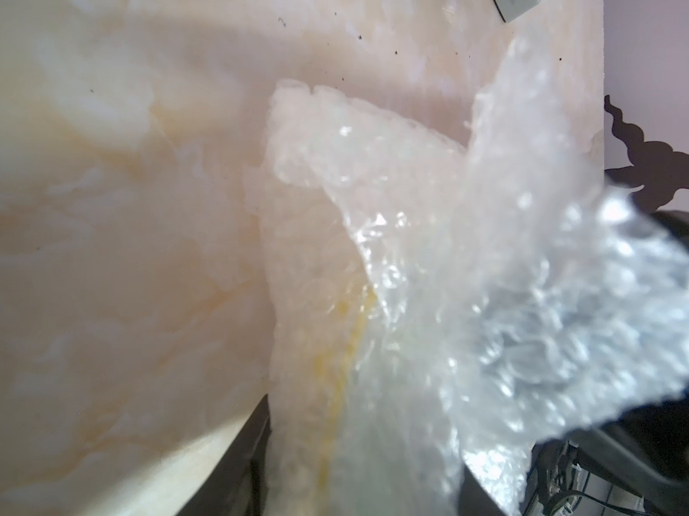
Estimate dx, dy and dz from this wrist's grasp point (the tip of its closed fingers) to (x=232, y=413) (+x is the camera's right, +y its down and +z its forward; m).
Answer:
(-0.039, 0.006, 0.011)

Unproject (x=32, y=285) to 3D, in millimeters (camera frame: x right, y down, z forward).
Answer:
(-80, 7, 71)

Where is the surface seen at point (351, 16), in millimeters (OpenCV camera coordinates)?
(3, -105, 132)

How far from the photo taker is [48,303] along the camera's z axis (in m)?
0.07

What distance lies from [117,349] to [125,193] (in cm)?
4.3

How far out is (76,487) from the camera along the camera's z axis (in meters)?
0.08

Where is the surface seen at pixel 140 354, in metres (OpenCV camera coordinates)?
(-0.063, 0.028, 0.088)

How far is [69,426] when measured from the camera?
7.8 cm

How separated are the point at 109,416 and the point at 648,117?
707 millimetres

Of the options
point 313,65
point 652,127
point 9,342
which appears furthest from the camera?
point 652,127

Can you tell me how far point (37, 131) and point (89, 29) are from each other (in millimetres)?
30

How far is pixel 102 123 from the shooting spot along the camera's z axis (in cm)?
7.7

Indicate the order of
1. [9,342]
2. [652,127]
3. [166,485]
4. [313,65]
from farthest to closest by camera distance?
1. [652,127]
2. [313,65]
3. [166,485]
4. [9,342]

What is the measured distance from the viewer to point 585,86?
1.272 ft

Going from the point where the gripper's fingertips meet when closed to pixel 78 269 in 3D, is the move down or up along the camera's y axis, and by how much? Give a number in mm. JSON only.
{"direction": "up", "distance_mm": 45}

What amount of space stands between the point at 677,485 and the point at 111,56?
189 mm

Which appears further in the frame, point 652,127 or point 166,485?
point 652,127

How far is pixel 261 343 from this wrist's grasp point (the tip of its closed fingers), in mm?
38

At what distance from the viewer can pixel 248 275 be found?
0.351ft

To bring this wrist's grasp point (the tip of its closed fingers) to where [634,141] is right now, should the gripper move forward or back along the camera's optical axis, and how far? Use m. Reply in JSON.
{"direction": "forward", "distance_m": 0.383}

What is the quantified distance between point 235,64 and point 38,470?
0.13 meters

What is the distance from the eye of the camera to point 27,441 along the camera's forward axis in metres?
0.07

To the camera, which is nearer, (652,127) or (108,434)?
(108,434)

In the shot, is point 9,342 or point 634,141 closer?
point 9,342

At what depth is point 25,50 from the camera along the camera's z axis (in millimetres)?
67

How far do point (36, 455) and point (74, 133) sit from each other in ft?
0.26

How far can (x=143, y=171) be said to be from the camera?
84 mm
